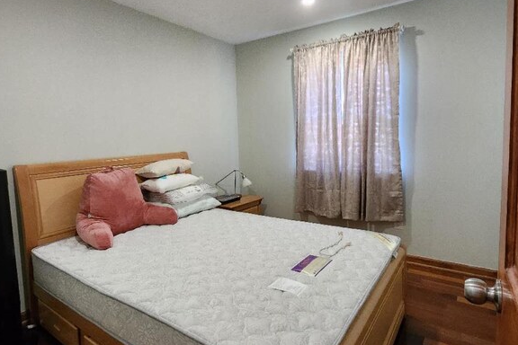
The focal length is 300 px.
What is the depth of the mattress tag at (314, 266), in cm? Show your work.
Edge pixels: (291, 270), (331, 258)
Physical size ≈ 22.5 cm
Size in pixels = sqrt((331 - 291)^2 + (270 - 258)^2) = 42 px
Depth = focal length * physical size / size in pixels = 300 * 22.5 / 42 = 160.7 cm
